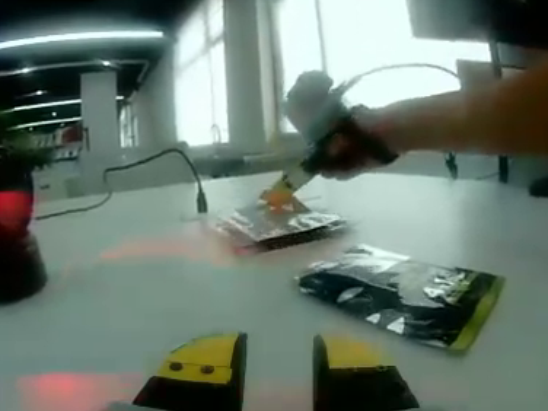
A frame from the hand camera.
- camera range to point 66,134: 4.3 metres
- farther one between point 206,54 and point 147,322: point 206,54
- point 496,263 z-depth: 0.2 metres
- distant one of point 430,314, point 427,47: point 427,47
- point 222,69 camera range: 2.9 metres
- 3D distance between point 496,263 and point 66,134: 5.7 metres
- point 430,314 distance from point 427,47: 1.5 metres
